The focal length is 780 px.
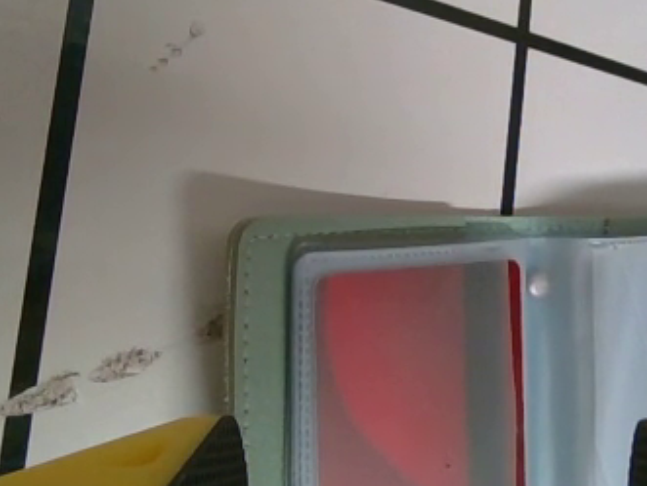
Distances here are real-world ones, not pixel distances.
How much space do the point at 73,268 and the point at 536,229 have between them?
0.106m

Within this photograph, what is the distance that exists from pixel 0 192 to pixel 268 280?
0.161 feet

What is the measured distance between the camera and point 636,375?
0.187 meters

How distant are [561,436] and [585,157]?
70mm

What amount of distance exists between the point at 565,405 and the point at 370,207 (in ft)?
0.227

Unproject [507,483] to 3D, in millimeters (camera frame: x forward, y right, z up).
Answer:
(176, 42, -54)

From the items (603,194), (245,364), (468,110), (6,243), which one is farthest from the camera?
(603,194)

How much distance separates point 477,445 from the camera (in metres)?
0.172

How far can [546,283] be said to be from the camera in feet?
0.616

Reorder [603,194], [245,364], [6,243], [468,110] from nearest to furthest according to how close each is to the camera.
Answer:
[6,243] → [245,364] → [468,110] → [603,194]

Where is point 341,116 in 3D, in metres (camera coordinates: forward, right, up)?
(0.159, 0.004, 0.026)

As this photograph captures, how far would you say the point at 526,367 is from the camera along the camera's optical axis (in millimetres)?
181

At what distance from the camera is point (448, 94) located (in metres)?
0.171

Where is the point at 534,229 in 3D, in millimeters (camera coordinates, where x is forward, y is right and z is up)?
(186, 52, 3)

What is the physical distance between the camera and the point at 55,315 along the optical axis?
0.445 feet

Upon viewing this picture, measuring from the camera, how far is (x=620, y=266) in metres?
0.183

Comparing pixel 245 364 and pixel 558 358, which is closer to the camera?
pixel 245 364

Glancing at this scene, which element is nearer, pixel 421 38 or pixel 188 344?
pixel 188 344

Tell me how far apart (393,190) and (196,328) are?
0.164 feet

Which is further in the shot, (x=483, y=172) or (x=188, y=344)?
(x=483, y=172)

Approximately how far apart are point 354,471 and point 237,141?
0.069m

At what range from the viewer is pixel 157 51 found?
0.461 feet

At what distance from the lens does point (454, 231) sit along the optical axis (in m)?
0.173
